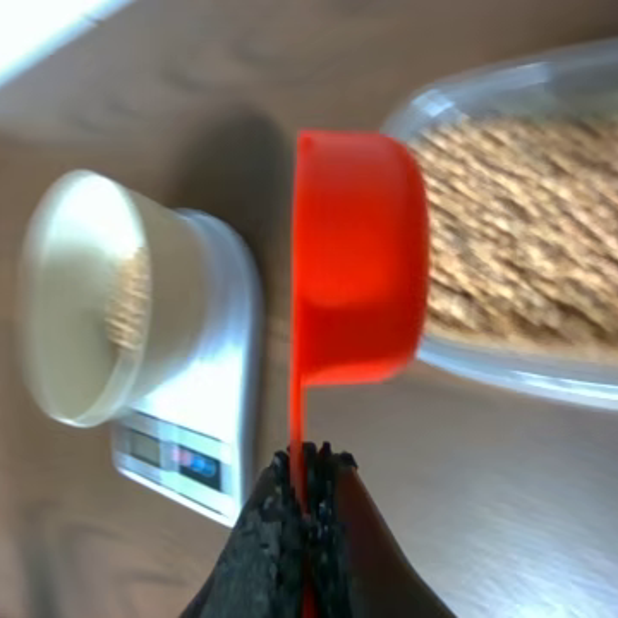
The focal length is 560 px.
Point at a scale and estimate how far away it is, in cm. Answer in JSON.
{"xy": [184, 438], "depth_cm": 41.3}
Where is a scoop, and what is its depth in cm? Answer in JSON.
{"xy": [359, 203], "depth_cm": 9.6}
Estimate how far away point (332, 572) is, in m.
0.062
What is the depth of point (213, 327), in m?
0.372
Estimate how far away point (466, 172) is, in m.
0.235
